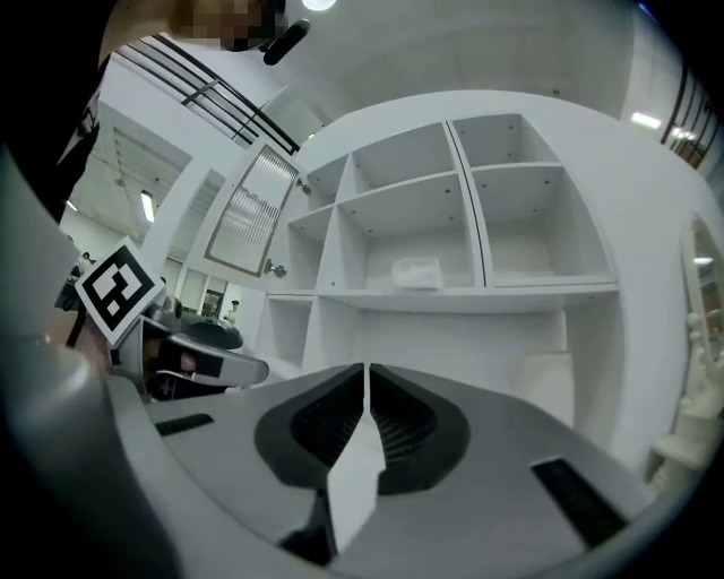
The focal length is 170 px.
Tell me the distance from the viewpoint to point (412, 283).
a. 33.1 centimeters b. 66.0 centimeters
a
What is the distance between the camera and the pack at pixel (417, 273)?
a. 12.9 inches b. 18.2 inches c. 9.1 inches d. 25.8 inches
a
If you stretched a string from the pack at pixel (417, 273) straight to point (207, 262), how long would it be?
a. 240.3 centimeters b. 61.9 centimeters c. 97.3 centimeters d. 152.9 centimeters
b
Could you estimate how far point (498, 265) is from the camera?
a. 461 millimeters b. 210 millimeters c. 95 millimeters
a
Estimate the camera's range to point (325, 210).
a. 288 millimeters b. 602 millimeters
b
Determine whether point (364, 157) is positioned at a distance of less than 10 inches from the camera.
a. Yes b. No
b
